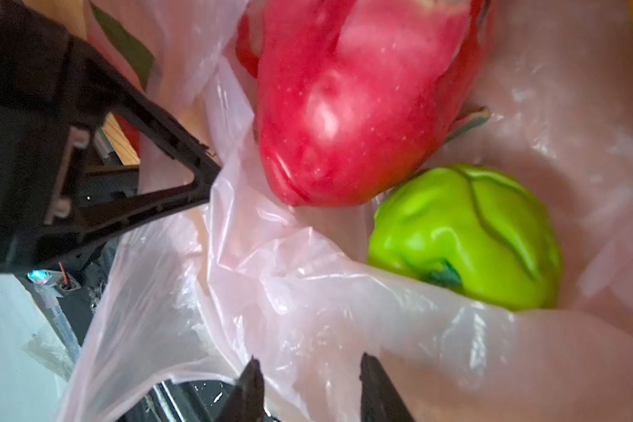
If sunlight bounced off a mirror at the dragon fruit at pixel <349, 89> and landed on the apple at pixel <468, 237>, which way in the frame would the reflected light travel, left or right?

Right.

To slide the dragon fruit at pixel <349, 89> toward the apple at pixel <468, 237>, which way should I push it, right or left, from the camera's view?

Right.

